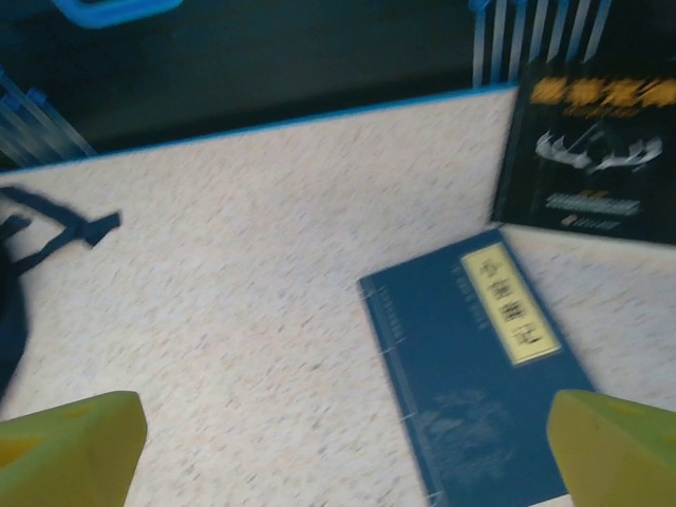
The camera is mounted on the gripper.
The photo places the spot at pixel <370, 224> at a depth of 38.3 cm.
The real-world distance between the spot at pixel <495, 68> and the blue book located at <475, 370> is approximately 33.0 cm.
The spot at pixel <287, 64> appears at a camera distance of 44.8 cm.
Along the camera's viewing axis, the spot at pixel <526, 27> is 40.4 cm out.
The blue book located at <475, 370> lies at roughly 28.7 cm from the camera.
